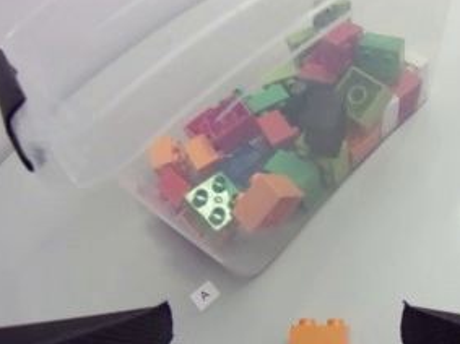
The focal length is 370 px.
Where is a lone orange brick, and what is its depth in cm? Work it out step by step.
Pixel: (321, 341)
Endpoints: (288, 342), (348, 342)
Size in the image = 348 - 288 = 60 px
Physical size: about 3.2 cm
Distance from the camera = focal length * physical size / size in the image = 370 * 3.2 / 60 = 19.7 cm
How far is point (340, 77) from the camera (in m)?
0.170
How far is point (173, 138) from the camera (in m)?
0.118
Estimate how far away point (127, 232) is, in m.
0.289
